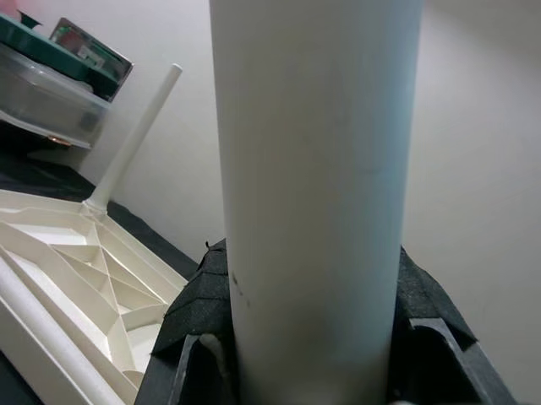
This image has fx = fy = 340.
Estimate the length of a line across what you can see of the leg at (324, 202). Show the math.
True size ≈ 3.1 cm
Edges: (223, 202), (403, 202)
Size in pixels = 403 - 223 = 180 px
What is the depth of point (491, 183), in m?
0.819
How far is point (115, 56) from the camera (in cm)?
106.9
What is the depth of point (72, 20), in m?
1.094
